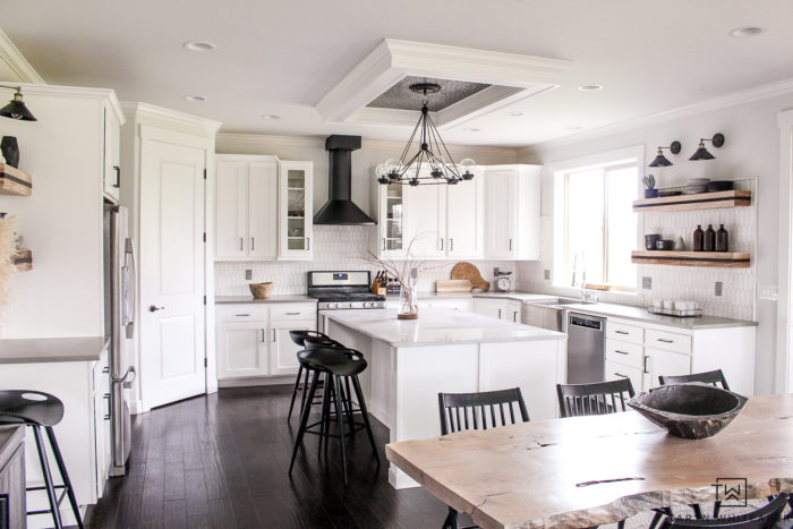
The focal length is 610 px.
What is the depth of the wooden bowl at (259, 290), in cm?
652.7
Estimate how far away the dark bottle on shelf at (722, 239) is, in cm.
484.4
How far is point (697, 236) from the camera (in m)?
5.023
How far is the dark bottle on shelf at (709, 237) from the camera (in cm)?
495.7
